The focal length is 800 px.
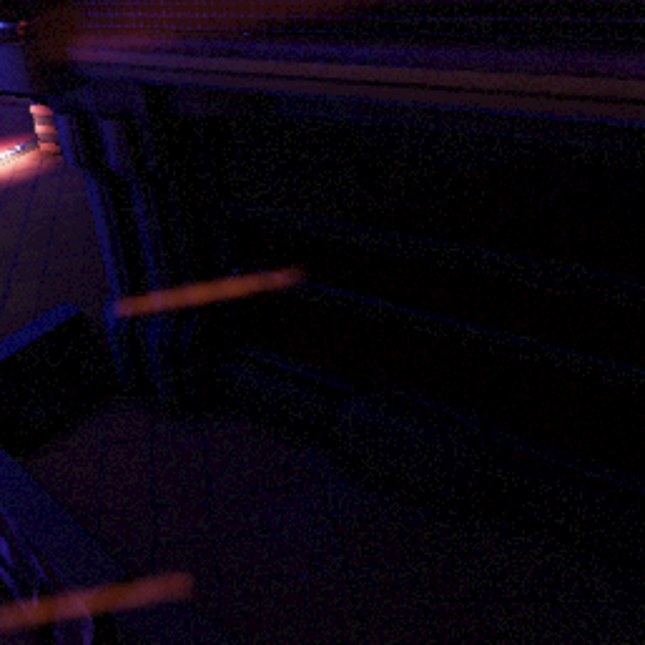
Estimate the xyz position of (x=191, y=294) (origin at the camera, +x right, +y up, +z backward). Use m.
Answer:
(-1.11, 0.20, -6.62)

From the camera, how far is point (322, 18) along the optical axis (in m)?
4.27

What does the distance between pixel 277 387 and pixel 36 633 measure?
9.06 feet

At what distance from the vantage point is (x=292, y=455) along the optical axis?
656 centimetres

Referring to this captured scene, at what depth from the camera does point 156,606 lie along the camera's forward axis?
4186 millimetres

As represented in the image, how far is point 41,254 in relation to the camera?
1014cm

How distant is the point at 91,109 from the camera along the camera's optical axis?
599 centimetres

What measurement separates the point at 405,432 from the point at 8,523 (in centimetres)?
285

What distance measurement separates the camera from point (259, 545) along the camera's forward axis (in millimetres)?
5715

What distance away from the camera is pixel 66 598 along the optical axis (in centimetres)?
455

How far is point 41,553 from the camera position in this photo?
4558 mm

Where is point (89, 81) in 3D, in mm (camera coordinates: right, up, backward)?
(-1601, 1599, -5446)

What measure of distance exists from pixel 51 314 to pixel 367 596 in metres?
3.74

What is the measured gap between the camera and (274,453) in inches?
260

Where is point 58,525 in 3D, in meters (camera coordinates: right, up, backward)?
(-1.66, -1.29, -4.73)
